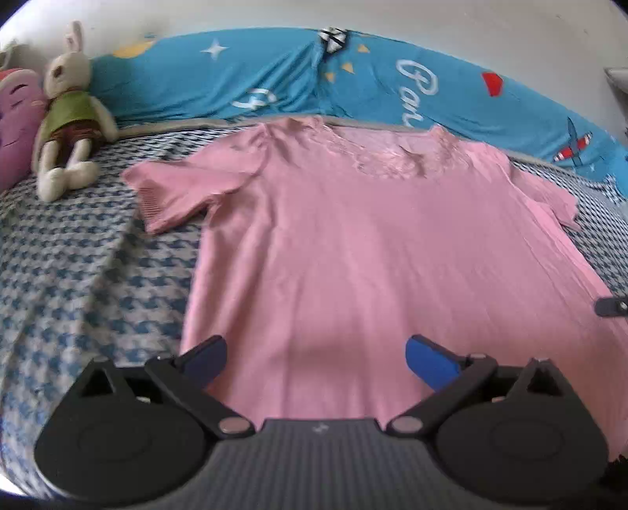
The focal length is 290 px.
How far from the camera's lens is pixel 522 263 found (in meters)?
0.259

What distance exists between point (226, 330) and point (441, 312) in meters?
0.155

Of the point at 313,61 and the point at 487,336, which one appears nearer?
the point at 487,336

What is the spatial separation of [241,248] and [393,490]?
217 millimetres

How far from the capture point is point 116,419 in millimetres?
52

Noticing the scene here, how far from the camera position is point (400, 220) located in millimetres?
284

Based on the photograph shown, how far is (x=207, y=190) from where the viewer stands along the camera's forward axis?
288mm

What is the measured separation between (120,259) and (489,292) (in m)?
0.321

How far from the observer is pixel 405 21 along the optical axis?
1.381 feet

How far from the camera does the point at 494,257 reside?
10.30 inches

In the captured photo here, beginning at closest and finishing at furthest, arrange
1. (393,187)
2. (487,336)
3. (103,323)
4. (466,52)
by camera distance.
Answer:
1. (103,323)
2. (487,336)
3. (393,187)
4. (466,52)

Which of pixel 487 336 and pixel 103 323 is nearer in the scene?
pixel 103 323

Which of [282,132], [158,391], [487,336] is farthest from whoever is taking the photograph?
[282,132]

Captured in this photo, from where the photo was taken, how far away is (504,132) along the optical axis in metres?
0.486

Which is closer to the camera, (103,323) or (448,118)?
(103,323)

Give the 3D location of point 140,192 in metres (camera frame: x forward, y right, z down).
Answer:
(0.266, -0.190, -0.079)

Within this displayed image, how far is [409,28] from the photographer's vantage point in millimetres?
429

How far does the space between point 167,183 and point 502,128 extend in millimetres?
615

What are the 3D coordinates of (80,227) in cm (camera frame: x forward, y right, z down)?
(24.6, -26.5, -4.3)

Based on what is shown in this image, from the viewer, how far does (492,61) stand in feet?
1.439

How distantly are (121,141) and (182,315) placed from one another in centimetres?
40.0

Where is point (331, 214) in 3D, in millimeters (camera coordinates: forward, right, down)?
(279, 11, -49)

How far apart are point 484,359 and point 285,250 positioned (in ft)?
0.594
